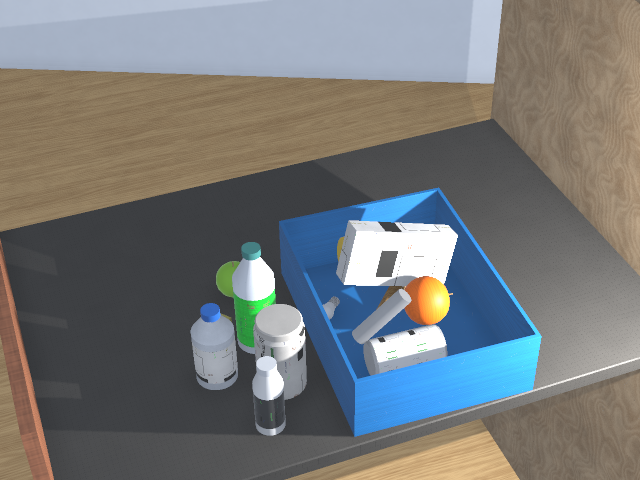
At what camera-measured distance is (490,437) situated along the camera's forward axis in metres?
2.73

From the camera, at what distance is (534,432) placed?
2.47 m

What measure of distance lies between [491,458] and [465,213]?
35.42 inches

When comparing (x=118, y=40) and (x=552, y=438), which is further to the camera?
(x=118, y=40)

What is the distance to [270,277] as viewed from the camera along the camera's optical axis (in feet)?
5.49

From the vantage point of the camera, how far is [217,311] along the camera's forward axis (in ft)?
5.31

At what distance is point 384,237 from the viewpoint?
5.514 feet

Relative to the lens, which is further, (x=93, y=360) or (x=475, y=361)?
(x=93, y=360)

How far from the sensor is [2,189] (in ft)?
11.81

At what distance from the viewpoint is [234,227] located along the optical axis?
6.593 feet

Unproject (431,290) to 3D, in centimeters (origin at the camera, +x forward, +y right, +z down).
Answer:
(167.7, 17.7, 8.0)

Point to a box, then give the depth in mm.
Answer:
(394, 253), 1701 mm

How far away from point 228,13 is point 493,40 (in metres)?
1.00

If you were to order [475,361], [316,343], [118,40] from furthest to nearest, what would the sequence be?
[118,40] > [316,343] > [475,361]

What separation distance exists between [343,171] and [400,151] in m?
0.14

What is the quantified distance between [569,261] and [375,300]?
37.1 cm

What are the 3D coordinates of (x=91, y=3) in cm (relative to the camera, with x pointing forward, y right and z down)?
(401.2, -86.9, -90.0)

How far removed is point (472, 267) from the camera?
1803 millimetres
